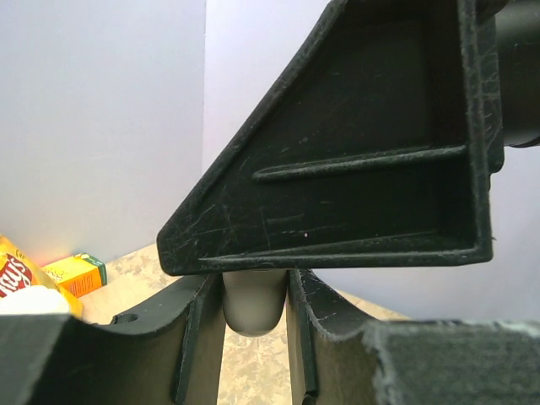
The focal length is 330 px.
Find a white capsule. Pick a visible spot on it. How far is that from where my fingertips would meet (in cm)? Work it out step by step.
Where the fingertips would meet: pixel (257, 259), depth ~ 14.8 cm
White capsule: pixel (254, 297), depth ~ 10.2 cm
Forward = object depth - fingertip depth = 10.2 - 14.8 = -4.6 cm
Right of the fingertips ~ 0.2 cm
Down from the fingertips ~ 0.4 cm
Straight-line distance = sqrt(forward**2 + right**2 + down**2) = sqrt((-4.6)**2 + 0.2**2 + 0.4**2) = 4.6 cm
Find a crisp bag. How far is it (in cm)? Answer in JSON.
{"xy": [19, 273], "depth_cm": 44.8}
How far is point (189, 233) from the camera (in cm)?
8.7
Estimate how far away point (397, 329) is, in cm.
3.3
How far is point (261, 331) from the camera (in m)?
0.10
